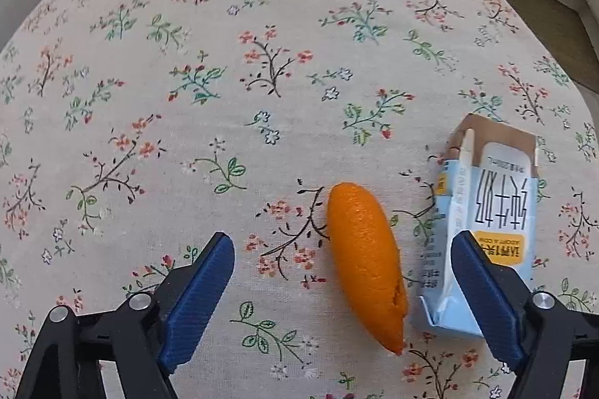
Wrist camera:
With pixel columns counted from the left edge, is the centre column minus the carton at (495, 209)'s column positive or negative?
=> Negative
To slide the carton at (495, 209) toward the centre of the photo, which side of it should you push on, left or right?
=> Right
